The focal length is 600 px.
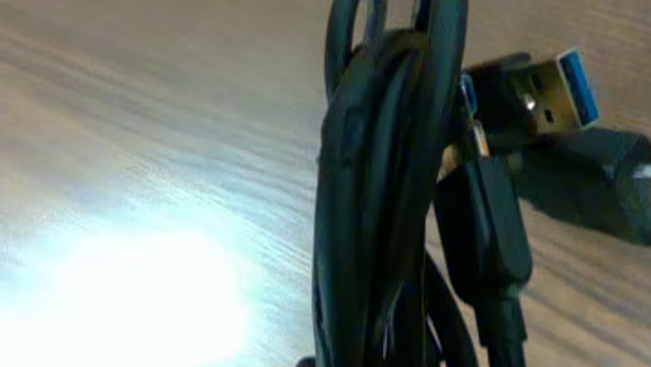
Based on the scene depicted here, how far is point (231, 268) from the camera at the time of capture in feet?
0.929

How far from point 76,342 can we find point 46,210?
0.079 metres

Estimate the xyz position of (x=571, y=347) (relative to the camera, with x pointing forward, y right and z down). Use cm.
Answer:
(20.4, 8.6, 5.7)

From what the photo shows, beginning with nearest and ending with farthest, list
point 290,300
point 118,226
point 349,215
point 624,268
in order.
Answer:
point 349,215
point 624,268
point 290,300
point 118,226

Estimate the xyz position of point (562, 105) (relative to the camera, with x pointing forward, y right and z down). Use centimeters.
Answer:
(11.3, 4.5, -1.5)

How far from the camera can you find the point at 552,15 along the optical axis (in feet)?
0.649

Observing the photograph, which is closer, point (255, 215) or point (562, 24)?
point (562, 24)

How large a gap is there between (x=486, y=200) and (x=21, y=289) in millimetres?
358

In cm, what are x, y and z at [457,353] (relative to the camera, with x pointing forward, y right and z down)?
(9.7, 2.2, 2.8)

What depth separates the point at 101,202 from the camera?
0.328 meters

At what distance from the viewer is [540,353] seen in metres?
0.210

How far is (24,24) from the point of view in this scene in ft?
1.148

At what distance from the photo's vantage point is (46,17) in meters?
0.338

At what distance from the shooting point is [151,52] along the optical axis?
298 millimetres

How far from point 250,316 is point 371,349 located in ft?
0.681

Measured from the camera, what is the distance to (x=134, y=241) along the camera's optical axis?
1.038 ft

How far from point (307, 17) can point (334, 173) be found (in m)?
0.180

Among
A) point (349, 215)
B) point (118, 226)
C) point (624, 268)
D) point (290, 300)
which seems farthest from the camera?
point (118, 226)

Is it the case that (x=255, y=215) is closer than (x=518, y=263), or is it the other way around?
(x=518, y=263)

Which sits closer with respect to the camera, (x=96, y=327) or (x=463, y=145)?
(x=463, y=145)

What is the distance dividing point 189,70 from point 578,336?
8.00 inches

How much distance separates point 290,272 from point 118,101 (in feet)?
0.435

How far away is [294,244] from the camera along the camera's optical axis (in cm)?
26.2
